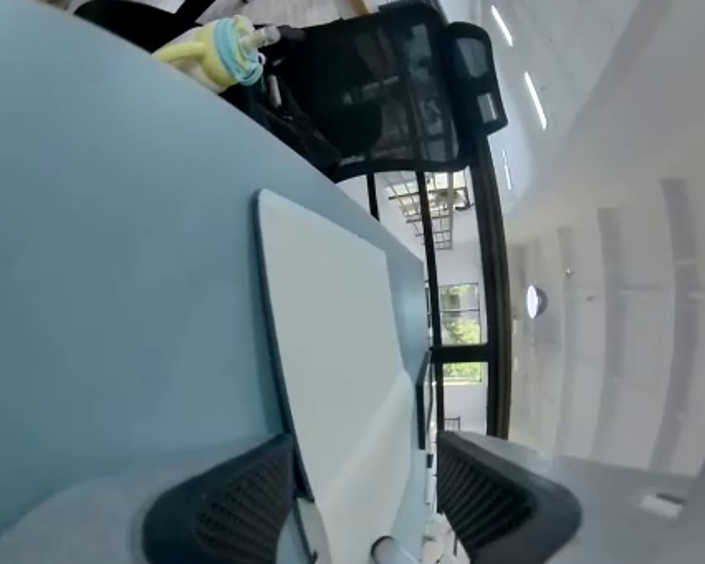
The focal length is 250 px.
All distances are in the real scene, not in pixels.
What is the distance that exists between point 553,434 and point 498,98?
20.701 feet

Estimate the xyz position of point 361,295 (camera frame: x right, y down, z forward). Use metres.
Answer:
(0.007, 0.010, 0.198)

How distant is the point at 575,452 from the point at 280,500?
6.027 meters

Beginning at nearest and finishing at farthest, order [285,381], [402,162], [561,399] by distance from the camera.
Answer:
[285,381]
[402,162]
[561,399]

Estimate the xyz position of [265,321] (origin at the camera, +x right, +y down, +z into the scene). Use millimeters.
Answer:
(-36, 16, 98)

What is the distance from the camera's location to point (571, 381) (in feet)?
11.585

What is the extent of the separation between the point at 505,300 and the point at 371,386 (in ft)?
2.178

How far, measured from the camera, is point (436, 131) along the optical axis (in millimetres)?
670

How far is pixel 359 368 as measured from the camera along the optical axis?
17.2 centimetres

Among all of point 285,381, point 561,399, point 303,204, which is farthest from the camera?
point 561,399

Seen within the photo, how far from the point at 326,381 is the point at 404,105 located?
763 mm

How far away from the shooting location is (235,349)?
8.1 cm

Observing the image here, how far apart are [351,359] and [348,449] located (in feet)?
0.191

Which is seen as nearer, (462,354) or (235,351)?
(235,351)

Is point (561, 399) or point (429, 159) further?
point (561, 399)

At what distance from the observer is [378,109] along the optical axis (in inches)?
24.44

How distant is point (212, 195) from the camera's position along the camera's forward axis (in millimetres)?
81

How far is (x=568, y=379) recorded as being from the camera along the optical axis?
3.644m

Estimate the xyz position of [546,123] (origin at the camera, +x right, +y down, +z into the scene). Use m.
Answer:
(3.155, -2.775, 3.177)

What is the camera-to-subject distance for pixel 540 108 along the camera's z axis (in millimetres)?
3152

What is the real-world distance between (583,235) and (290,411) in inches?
201.89

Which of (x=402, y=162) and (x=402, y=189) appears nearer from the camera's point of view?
(x=402, y=162)

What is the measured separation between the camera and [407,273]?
448 millimetres
